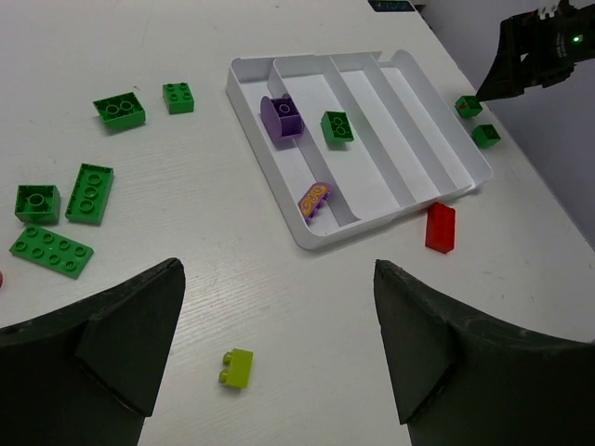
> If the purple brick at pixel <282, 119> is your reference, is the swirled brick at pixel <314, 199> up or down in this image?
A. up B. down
B
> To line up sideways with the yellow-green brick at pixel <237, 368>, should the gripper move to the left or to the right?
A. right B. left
B
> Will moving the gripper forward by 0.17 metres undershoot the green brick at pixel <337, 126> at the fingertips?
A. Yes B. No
A
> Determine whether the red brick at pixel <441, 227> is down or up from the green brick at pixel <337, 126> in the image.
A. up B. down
B
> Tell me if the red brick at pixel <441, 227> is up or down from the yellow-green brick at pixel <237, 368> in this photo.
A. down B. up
B
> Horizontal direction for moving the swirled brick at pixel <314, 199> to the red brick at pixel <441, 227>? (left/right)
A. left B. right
B
